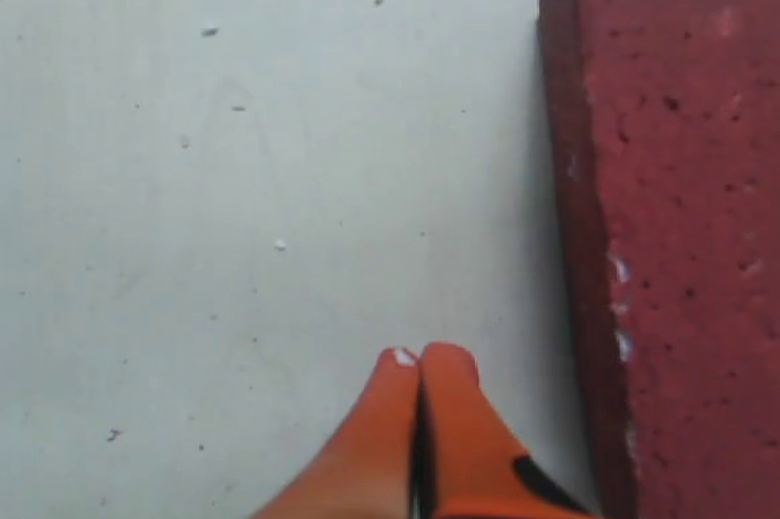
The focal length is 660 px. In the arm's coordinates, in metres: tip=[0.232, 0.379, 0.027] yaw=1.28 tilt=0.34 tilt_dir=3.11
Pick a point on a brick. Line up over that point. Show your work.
Brick: at (700, 47)
Where the gripper would land: (435, 351)
Error right in the picture ≈ 0.045 m
Error up in the picture ≈ 0.062 m
Picture right, in the arm's axes = (cos(yaw), sin(yaw)) = (cos(1.28), sin(1.28)) = (0.287, 0.958)
Picture up, in the arm's axes = (-sin(yaw), cos(yaw)) = (-0.958, 0.287)
Move = error right * picture right + error up * picture up = 0.045 * (0.287, 0.958) + 0.062 * (-0.958, 0.287) = (-0.046, 0.061) m
Goal = tip + move = (0.232, 0.379) + (-0.046, 0.061) = (0.186, 0.440) m
Length of the move = sqrt((-0.046)^2 + 0.061^2) = 0.076 m
Lined up already (within 0.02 m)? 0.076 >= 0.02, so no
